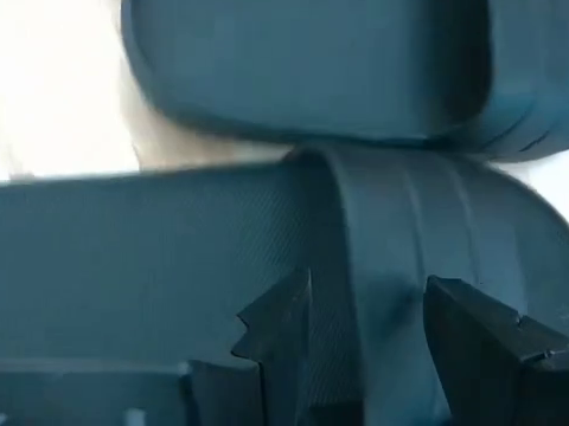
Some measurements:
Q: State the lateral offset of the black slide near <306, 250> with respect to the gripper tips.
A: Maybe 1.8 centimeters to the left.
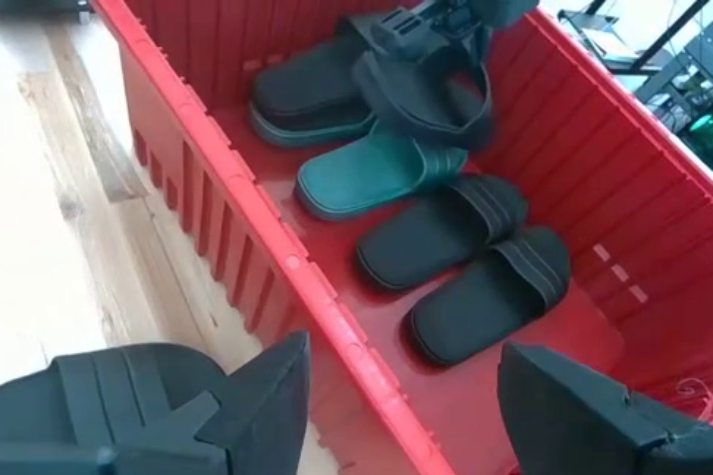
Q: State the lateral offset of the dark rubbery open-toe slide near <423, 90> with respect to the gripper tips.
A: Maybe 5.3 centimeters to the right.
